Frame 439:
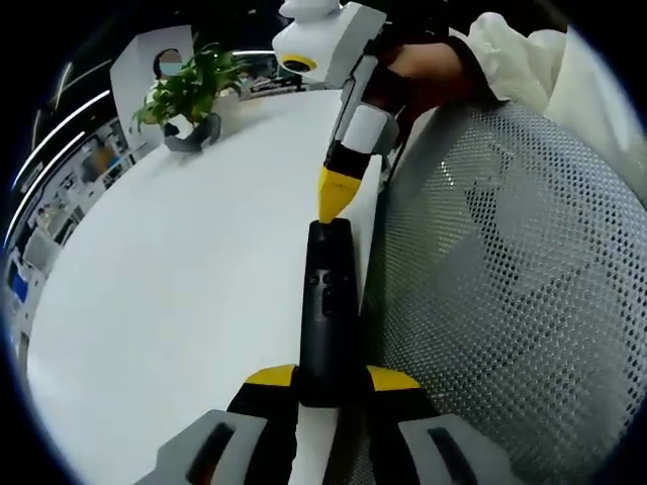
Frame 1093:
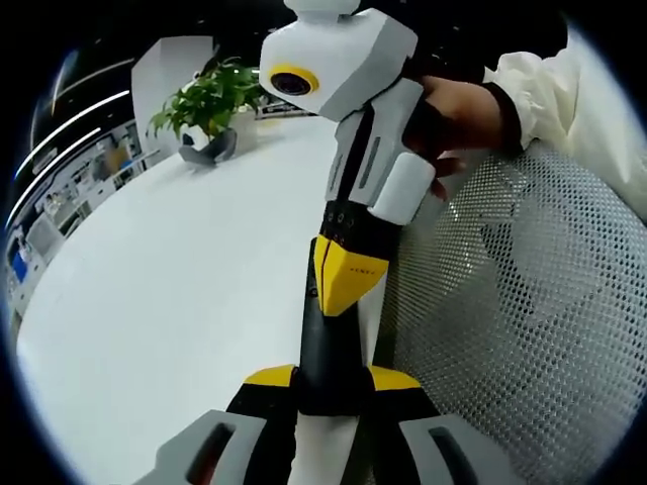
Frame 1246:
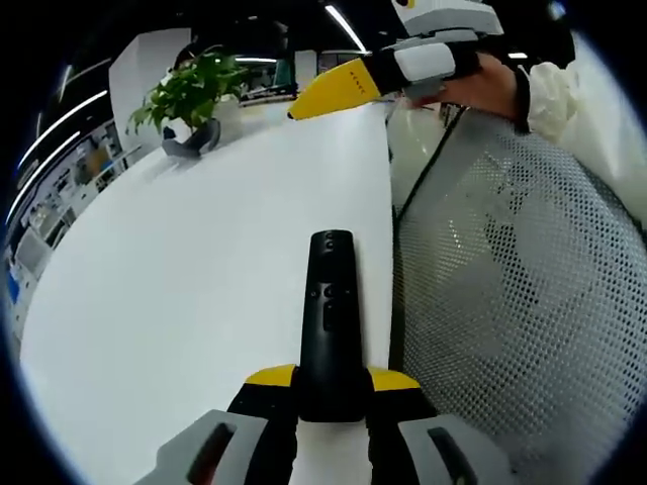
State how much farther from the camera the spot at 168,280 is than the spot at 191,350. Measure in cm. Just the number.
4.4
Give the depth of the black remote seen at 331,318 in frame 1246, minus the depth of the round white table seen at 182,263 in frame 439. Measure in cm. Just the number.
-6.9
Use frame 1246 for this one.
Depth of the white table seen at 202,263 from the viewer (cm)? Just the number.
18.7
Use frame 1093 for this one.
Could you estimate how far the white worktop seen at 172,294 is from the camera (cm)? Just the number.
16.5
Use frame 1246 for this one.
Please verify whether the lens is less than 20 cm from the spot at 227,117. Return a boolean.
False
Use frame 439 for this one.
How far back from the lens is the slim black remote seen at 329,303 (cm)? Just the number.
12.5
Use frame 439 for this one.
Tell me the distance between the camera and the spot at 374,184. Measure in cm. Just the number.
25.1
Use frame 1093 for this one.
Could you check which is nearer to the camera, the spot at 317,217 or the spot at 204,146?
spot at 317,217
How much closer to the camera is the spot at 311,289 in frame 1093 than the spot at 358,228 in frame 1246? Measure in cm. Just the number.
7.2
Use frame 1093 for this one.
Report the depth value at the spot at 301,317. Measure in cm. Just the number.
15.4
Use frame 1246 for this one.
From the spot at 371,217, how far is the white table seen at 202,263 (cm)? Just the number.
18.5
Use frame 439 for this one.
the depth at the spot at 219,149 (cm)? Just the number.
40.4
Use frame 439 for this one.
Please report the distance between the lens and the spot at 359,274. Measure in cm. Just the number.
16.8
